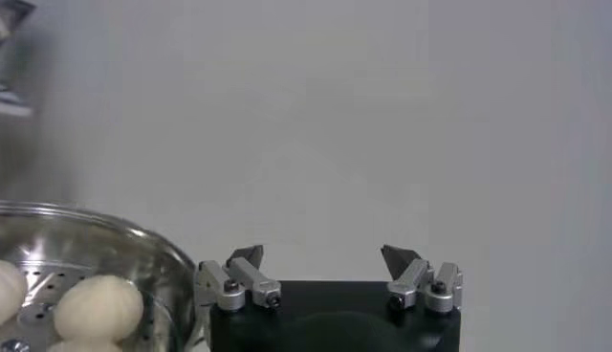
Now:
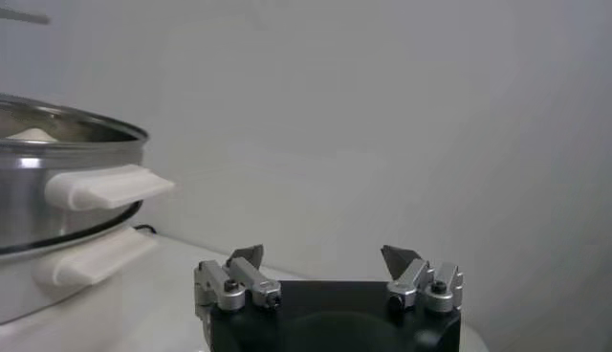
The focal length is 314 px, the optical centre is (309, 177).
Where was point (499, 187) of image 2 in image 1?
out of view
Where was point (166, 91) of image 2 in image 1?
[266, 200]
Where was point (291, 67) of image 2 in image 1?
[407, 209]
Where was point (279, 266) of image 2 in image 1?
out of view
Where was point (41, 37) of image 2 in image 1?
[179, 127]
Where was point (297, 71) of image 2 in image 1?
[415, 215]
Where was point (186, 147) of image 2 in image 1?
[273, 264]
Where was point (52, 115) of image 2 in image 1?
[141, 241]
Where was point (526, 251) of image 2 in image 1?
out of view
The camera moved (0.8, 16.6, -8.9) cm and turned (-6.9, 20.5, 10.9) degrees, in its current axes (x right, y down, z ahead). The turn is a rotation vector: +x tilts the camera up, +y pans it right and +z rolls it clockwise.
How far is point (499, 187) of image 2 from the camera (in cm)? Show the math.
Match in image 1: out of view, so can't triangulate
Depth by eye ≈ 49.6 cm
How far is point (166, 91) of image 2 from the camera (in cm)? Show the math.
Match in image 1: (266, 200)
Lens distortion: small
With the camera's turn undone = (266, 200) rotated by (6.9, -20.5, -10.9) degrees = (143, 183)
Shift in y = 183 − 91 = 92 px
Pixels from centre = 183 − 177 = 6 px
Depth = (focal length × move down − pixels from centre × move ahead) / shift = (314 × 16.6 − 6 × (-8.9)) / 92 = (5212.4 − (-53.4)) / 92 = 5265.8 / 92 = 57.2 cm
